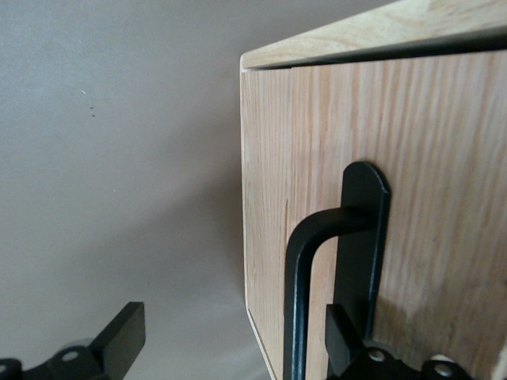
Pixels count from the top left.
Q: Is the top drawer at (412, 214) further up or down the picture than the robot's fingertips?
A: Up.
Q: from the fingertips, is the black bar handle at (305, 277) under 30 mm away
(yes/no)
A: No.
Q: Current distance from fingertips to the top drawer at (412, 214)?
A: About 0.100 m.
